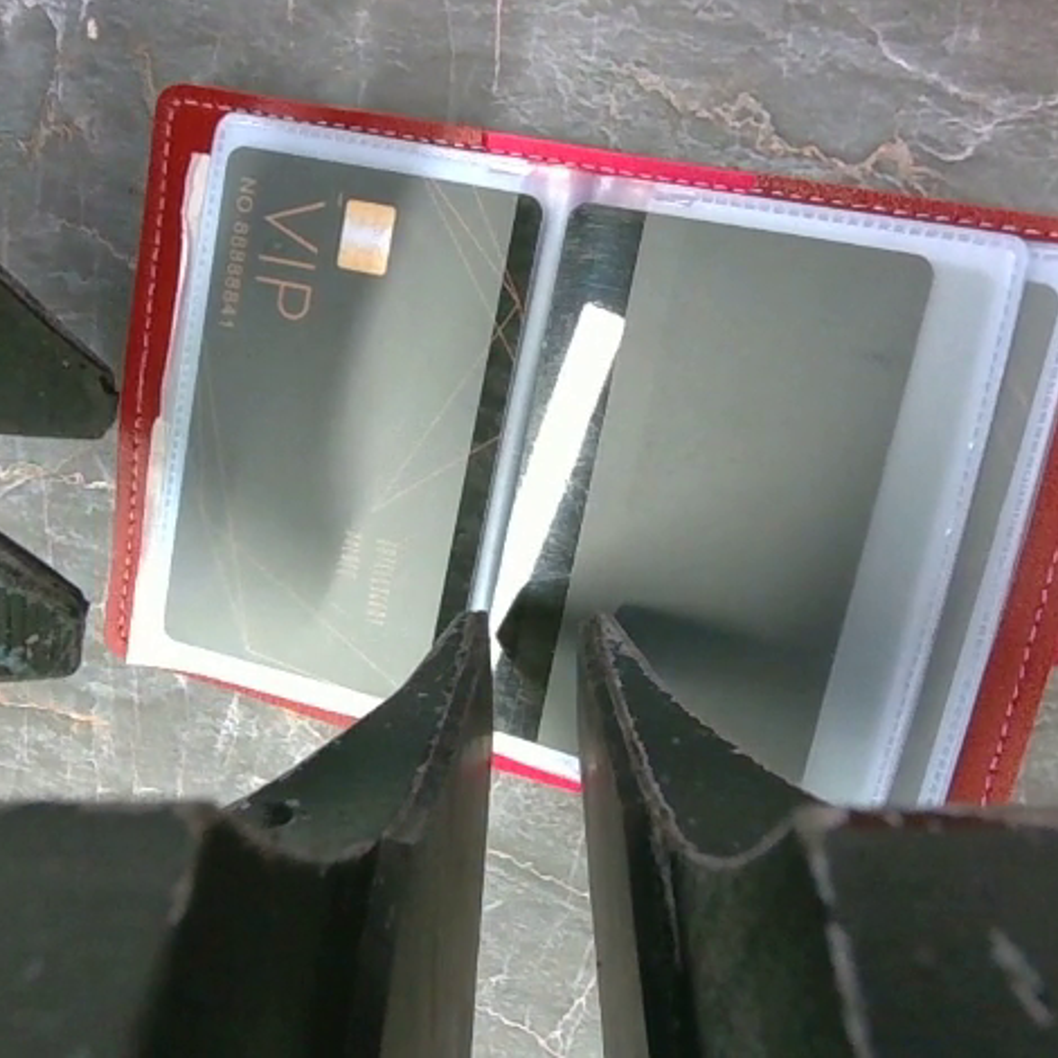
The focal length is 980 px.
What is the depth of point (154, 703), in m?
0.19
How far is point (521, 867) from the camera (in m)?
0.17
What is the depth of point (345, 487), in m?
0.16
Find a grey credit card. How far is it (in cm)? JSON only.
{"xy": [372, 259], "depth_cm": 15.6}
